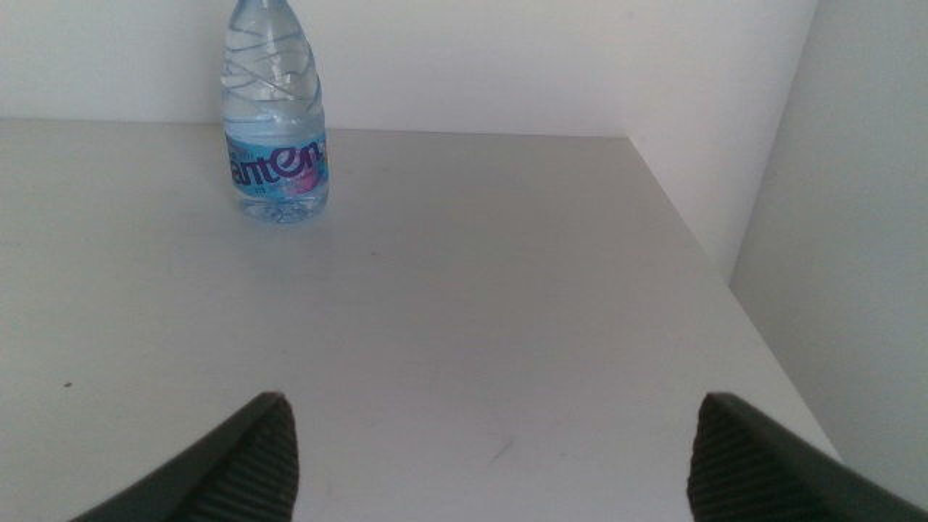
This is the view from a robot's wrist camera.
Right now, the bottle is 14.2 inches from the gripper tips.
